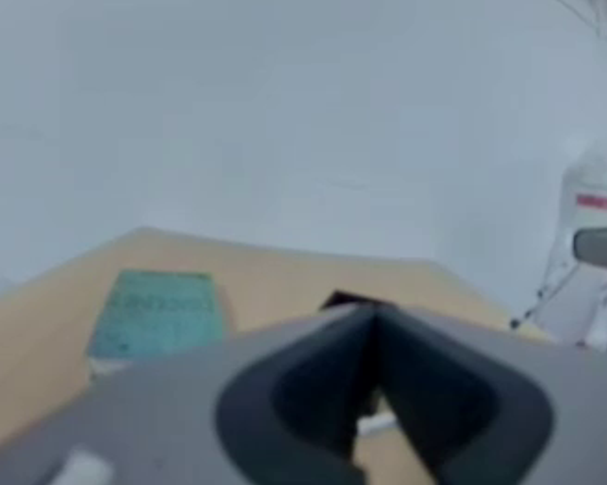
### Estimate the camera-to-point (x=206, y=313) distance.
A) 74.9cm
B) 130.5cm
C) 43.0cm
C

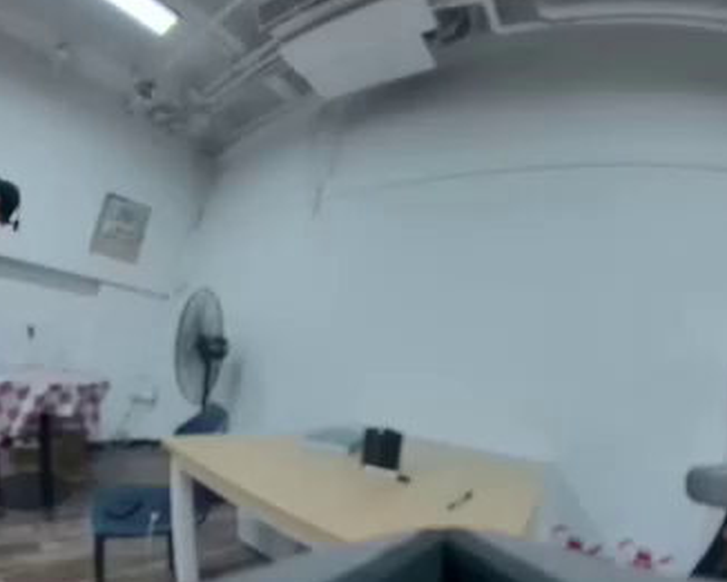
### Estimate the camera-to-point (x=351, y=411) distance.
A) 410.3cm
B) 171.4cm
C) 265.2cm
B

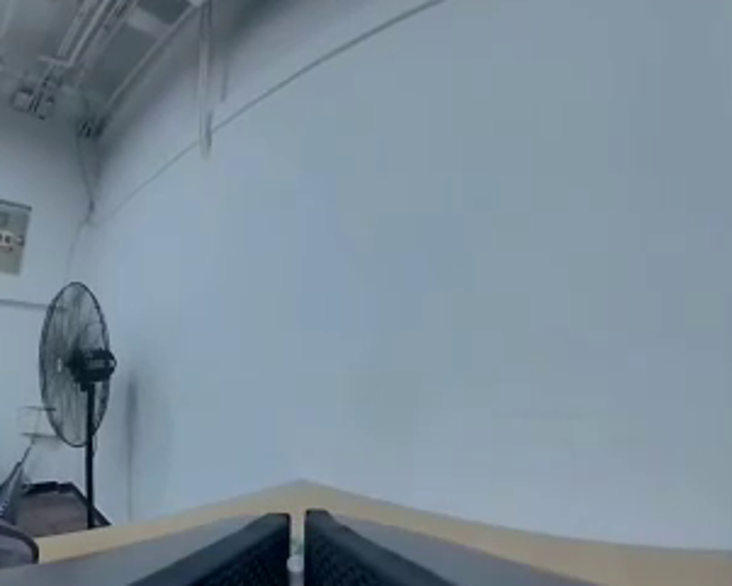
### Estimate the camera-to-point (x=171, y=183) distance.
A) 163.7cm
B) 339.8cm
A

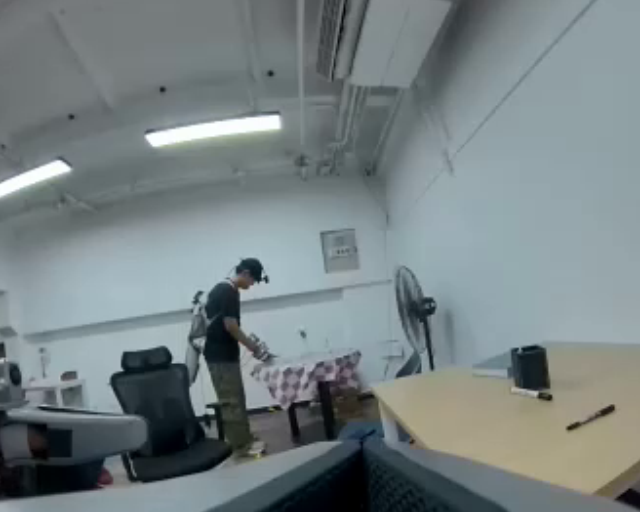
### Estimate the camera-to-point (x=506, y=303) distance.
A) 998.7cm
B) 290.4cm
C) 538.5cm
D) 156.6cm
D

